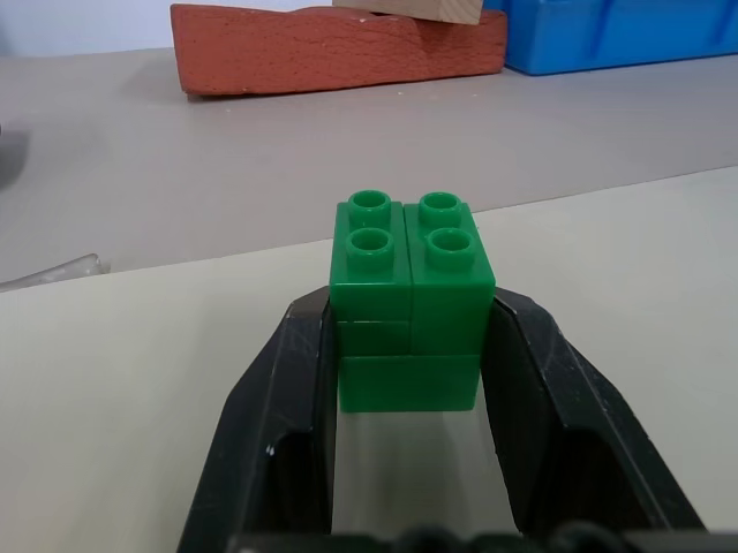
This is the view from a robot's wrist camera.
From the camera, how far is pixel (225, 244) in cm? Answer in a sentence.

In camera coordinates, pixel (225, 244) has a depth of 16.6 cm.

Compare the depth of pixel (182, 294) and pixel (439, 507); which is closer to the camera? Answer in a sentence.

Between pixel (182, 294) and pixel (439, 507), the one closer to the camera is pixel (439, 507).

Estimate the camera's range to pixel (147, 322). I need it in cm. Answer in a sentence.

The photo places pixel (147, 322) at a depth of 13.2 cm.

